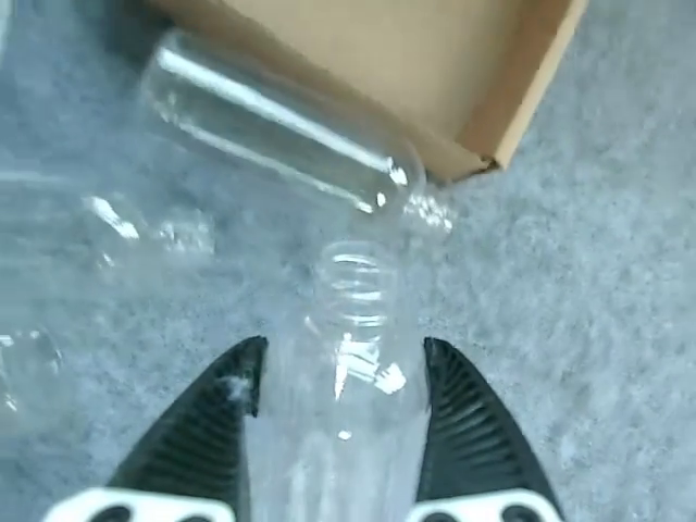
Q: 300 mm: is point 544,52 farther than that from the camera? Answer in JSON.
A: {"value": false}
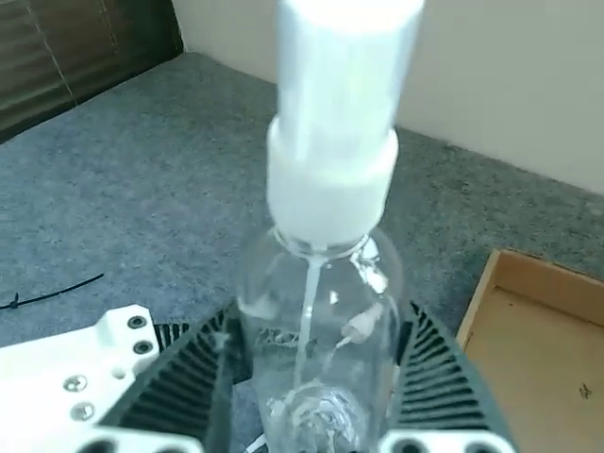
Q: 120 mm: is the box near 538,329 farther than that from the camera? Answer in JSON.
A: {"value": true}
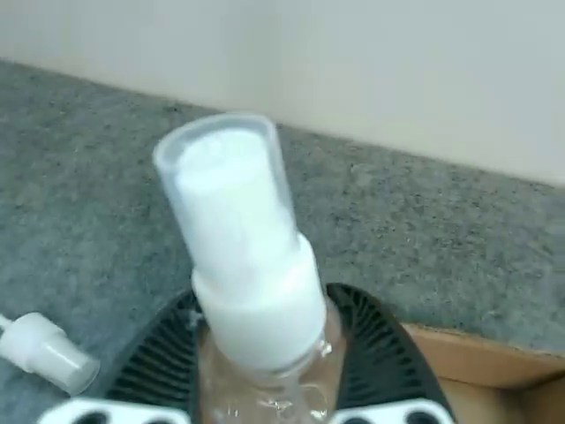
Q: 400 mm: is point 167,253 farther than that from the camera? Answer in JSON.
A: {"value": false}
